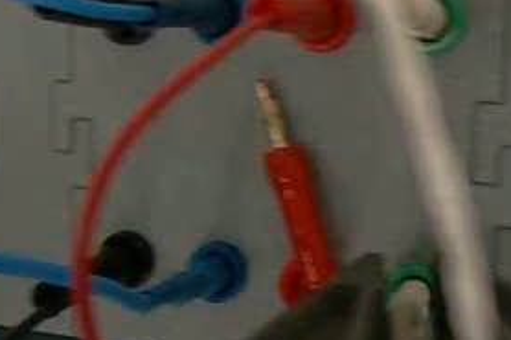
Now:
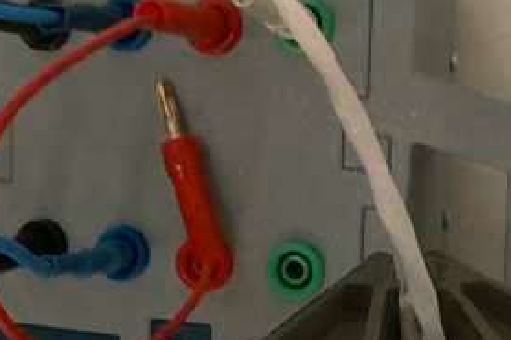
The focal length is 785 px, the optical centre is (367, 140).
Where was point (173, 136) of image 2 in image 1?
[277, 145]
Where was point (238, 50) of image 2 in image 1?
[350, 46]
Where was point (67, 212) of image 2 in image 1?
[153, 223]
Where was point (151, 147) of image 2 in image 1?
[251, 156]
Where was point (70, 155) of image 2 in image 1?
[158, 161]
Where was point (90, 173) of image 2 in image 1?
[180, 182]
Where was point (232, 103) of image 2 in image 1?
[343, 107]
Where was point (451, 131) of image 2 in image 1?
out of view
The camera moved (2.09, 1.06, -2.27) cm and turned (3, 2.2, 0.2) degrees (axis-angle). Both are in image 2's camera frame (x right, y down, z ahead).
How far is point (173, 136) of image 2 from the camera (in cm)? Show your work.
Same point in image 1: (277, 145)
Lens distortion: small
With the camera's turn undone = (277, 145) rotated by (-3, -2.2, -0.2) degrees = (246, 187)
Shift in x = 246 - 173 = 73 px
Pixels from centre = 246 - 367 = -121 px
Depth = (focal length * move right - pixels from centre * move ahead) / shift = (785 * 2.09 - (-121) * (-2.27)) / 73 = (1640.65 - 274.67) / 73 = 1365.98 / 73 = 18.7 cm
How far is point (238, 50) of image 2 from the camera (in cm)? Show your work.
Same point in image 1: (350, 46)
Lens distortion: small
With the camera's turn undone = (350, 46) rotated by (-3, -2.2, -0.2) degrees = (320, 87)
Shift in x = 320 - 238 = 82 px
Pixels from centre = 320 - 367 = -47 px
Depth = (focal length * move right - pixels from centre * move ahead) / shift = (785 * 2.09 - (-47) * (-2.27)) / 82 = (1640.65 - 106.69) / 82 = 1533.96 / 82 = 18.7 cm
